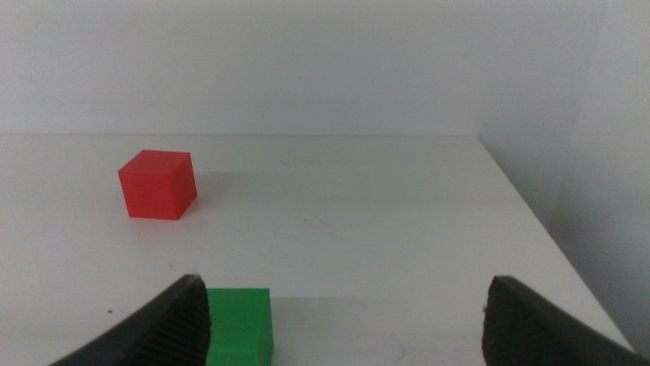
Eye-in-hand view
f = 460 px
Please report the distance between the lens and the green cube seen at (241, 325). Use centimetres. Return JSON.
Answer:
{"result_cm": 26.5}
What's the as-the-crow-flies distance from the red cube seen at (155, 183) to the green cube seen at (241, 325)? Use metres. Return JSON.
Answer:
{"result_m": 0.225}
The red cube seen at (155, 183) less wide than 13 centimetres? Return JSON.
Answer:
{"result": true}
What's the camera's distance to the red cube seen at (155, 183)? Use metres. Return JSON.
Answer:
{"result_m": 0.441}
